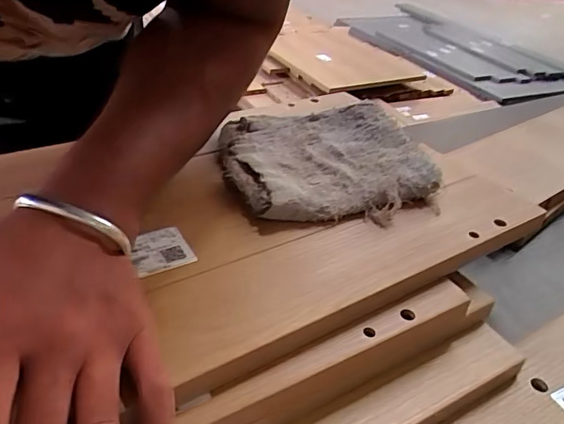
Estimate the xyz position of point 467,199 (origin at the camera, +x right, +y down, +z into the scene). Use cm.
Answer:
(14.9, -1.0, 40.5)

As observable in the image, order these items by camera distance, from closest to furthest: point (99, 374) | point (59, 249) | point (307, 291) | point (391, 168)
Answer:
point (99, 374)
point (59, 249)
point (307, 291)
point (391, 168)

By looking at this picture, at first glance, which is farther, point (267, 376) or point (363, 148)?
point (363, 148)

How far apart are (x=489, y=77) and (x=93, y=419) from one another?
76.20 inches

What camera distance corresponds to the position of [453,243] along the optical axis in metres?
0.359

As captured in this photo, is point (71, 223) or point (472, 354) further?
point (472, 354)

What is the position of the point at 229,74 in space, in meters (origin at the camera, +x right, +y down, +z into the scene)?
(-0.040, -0.104, 0.381)

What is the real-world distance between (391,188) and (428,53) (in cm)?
188.3

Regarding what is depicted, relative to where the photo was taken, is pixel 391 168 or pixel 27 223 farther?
pixel 391 168

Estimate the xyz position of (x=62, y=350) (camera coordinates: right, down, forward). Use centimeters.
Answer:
(-9.3, 5.9, 21.5)

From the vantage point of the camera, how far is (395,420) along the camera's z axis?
301 millimetres

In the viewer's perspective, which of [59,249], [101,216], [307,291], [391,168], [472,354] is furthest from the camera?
[391,168]

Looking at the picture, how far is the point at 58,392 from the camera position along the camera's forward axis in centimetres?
21.0

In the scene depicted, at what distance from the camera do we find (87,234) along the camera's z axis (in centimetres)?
26.7

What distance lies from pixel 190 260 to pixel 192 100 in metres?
0.113

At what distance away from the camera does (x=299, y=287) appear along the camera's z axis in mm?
313

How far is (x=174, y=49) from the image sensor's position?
1.178ft

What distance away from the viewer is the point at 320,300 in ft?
0.990

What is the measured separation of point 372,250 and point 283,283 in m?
0.074

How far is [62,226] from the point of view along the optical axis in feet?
0.854

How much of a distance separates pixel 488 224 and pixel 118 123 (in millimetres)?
274

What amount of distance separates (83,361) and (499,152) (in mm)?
575

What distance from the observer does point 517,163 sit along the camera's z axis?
23.80 inches
